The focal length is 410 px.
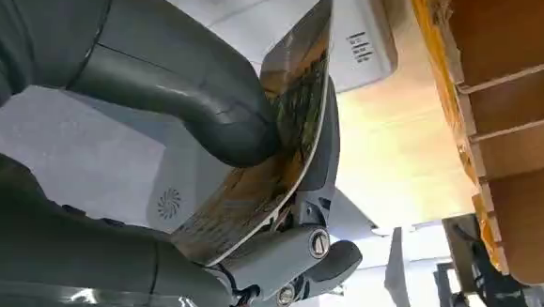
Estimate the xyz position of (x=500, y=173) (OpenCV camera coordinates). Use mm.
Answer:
(137, 12, 241)

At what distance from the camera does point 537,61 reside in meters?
0.134

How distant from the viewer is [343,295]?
5.596 meters

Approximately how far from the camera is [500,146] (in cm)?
22.4

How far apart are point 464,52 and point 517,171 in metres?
0.127

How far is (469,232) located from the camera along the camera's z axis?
1889 mm

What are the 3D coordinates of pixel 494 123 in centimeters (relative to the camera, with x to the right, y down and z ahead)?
(8.7, -1.2, 15.7)

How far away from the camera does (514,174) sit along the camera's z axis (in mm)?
242

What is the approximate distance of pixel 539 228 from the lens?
224 mm

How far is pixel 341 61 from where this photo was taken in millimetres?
211

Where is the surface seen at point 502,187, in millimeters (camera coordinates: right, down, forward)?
(139, 21, 243)

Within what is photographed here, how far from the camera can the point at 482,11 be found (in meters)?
0.152

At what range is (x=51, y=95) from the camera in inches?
61.64
